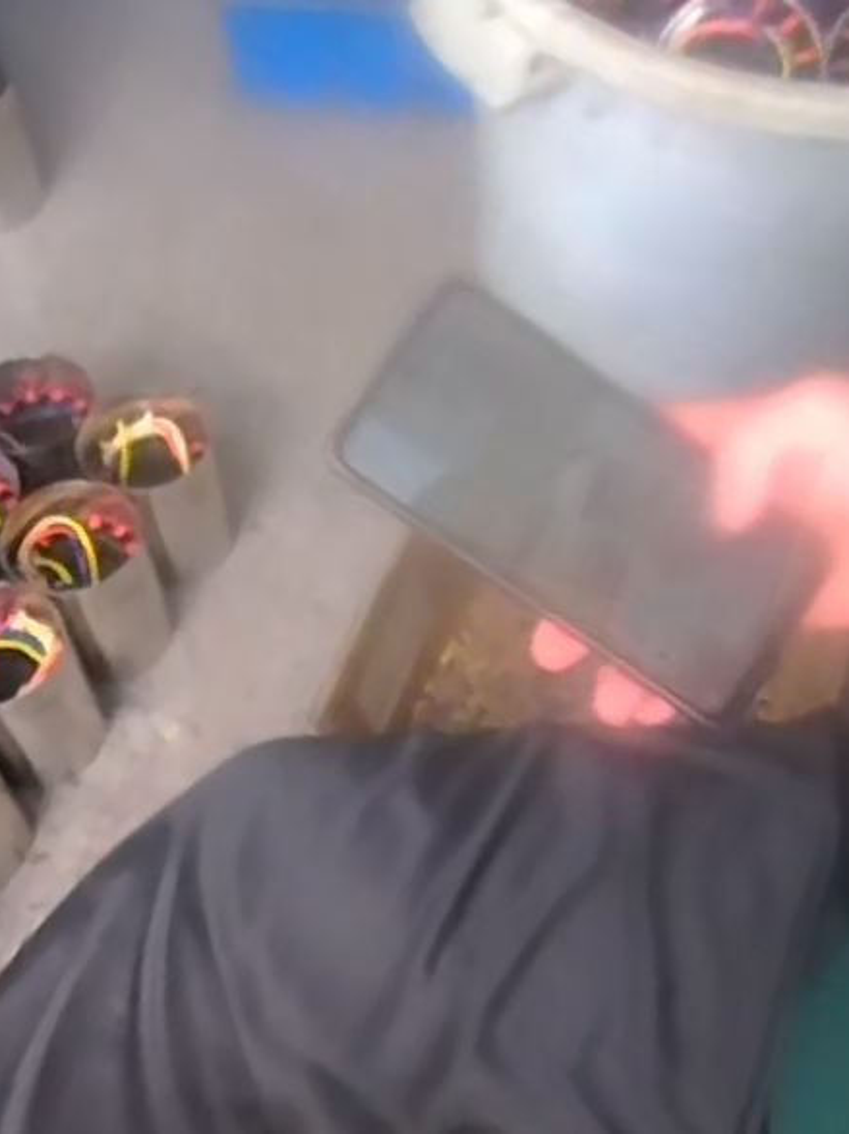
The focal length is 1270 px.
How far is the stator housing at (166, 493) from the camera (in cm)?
99.6
